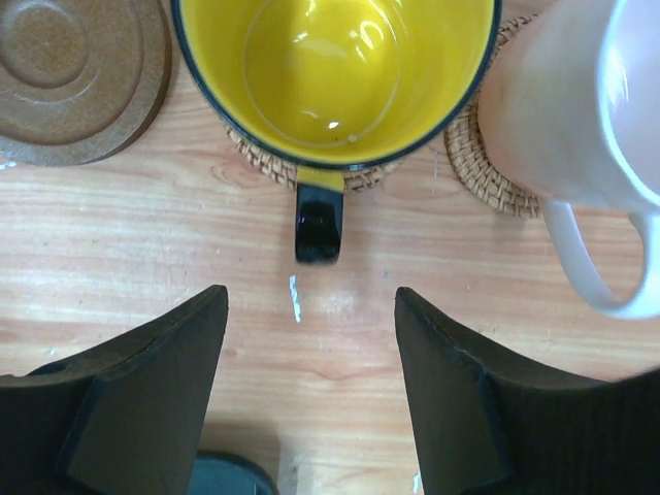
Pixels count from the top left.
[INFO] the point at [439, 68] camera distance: 14 cm.
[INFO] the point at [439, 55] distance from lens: 14 cm.
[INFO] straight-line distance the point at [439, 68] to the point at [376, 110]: 5 cm.
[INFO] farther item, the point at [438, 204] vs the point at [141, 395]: The point at [438, 204].
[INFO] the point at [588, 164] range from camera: 13 cm.
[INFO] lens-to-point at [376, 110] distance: 19 cm.
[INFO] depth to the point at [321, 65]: 19 cm.
